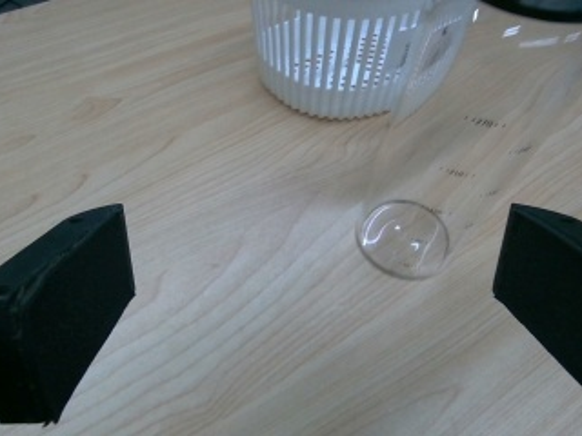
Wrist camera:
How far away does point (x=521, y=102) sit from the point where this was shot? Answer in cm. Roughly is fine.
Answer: 13 cm
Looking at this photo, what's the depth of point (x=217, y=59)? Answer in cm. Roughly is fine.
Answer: 34 cm
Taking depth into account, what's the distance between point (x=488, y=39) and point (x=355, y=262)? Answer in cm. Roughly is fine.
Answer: 14 cm
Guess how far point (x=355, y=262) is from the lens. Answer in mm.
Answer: 230 mm
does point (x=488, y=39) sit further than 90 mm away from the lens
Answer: yes
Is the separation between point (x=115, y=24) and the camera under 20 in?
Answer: yes
